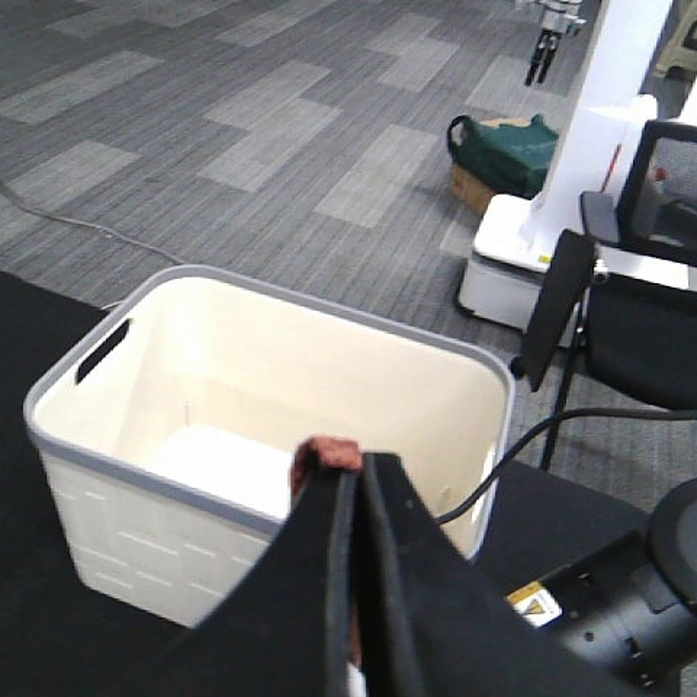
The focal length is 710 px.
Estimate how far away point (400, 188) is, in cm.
298.2
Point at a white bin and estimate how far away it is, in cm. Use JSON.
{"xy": [169, 424], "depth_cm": 79.8}
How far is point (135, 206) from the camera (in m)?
2.608
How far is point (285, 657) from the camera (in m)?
0.064
